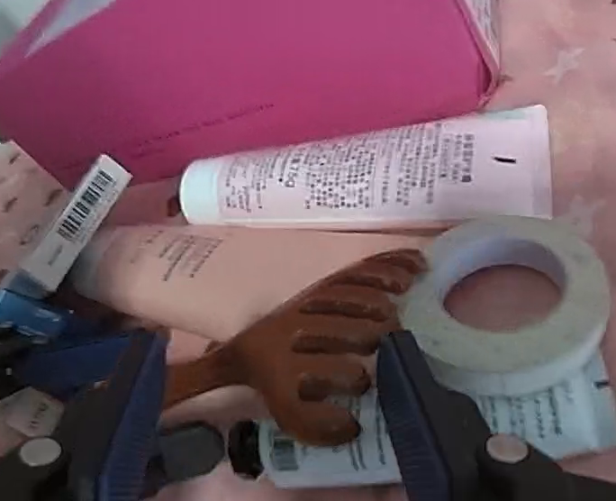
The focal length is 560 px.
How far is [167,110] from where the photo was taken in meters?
0.258

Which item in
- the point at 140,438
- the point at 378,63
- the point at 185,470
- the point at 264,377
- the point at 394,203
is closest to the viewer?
the point at 140,438

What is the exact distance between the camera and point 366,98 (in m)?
0.222

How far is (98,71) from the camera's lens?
245 mm

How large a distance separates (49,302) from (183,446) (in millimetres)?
133

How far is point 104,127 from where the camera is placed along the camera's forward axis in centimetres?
28.3

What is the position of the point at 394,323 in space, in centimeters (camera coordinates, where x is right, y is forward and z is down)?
(2.0, 12.9, 1.7)

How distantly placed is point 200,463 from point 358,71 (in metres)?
0.154

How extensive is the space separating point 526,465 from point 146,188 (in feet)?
0.928

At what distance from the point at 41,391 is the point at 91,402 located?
0.498 ft

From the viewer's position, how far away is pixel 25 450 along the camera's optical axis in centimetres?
7.3

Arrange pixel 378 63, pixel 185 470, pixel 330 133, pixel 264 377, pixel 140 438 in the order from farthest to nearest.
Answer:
pixel 330 133, pixel 378 63, pixel 185 470, pixel 264 377, pixel 140 438

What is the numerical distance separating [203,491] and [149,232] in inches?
4.44

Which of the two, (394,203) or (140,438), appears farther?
(394,203)

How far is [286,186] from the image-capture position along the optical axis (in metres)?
0.204

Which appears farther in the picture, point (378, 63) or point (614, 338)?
point (378, 63)

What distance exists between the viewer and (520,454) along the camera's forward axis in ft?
0.256

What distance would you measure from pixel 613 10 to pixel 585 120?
0.230 ft

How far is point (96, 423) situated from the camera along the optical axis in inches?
3.24

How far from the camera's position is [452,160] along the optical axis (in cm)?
18.1

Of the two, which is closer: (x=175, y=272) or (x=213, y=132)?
(x=175, y=272)

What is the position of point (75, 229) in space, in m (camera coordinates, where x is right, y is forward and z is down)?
(-0.099, 0.223, -0.008)

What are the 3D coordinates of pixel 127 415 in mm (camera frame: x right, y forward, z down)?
(-30, 86, 28)
